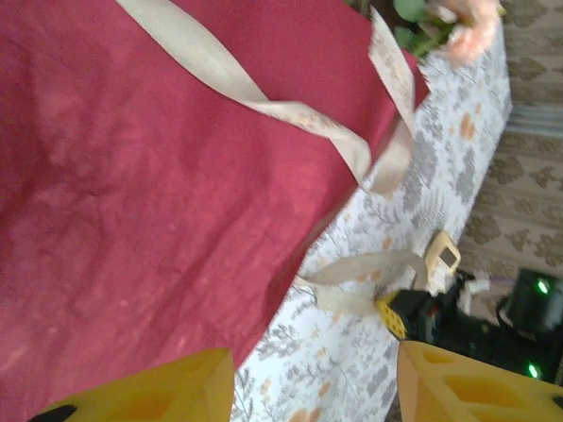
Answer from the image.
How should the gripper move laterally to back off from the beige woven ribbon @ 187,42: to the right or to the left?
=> right
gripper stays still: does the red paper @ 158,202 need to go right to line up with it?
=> yes
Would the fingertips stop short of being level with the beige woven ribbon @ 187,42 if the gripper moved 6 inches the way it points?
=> no
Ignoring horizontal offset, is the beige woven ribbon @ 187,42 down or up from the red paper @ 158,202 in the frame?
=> up
